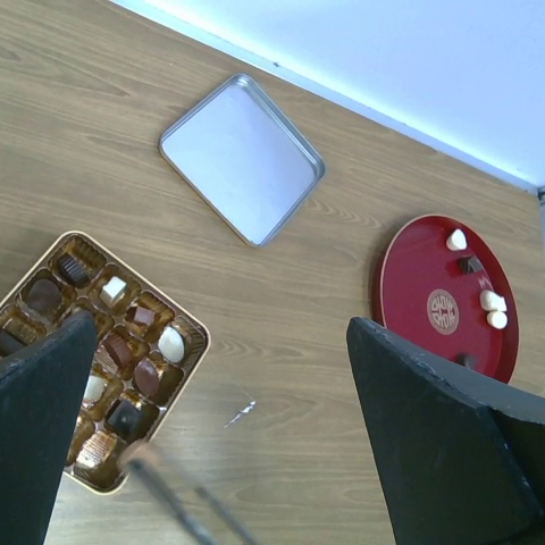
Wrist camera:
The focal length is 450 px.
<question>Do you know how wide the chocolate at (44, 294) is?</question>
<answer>Looks like 3.0 centimeters.</answer>
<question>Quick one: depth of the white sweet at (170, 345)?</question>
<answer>About 46.2 centimeters.</answer>
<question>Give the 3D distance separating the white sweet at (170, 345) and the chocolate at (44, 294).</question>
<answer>That's roughly 13.4 centimeters.</answer>
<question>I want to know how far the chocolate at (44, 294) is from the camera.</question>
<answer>I'd estimate 41.9 centimeters.</answer>
